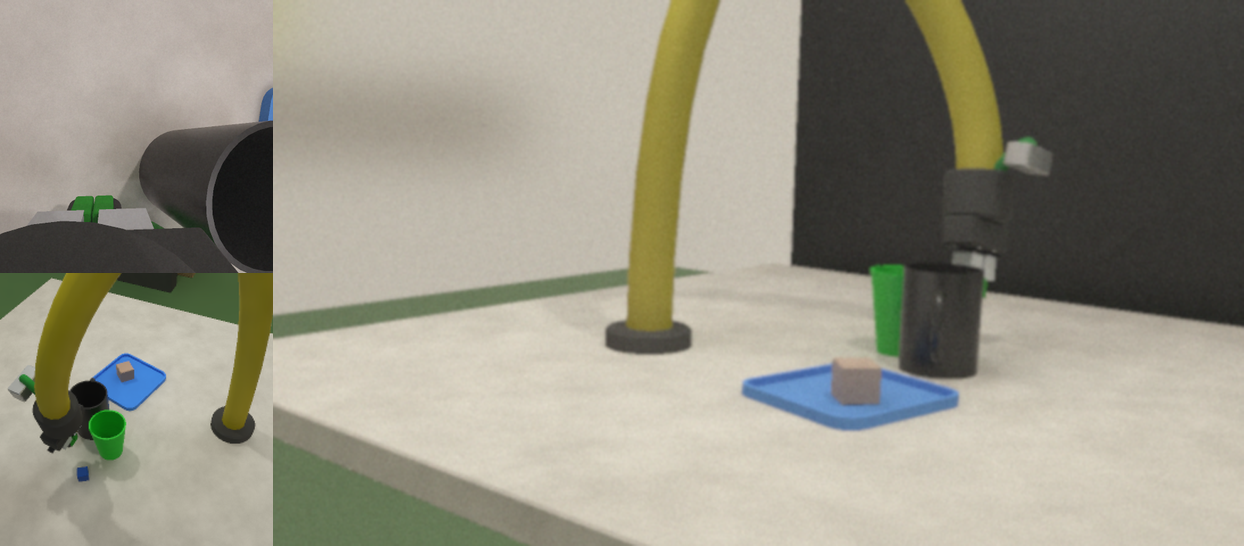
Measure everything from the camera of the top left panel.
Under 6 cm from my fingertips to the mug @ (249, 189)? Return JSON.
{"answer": false}
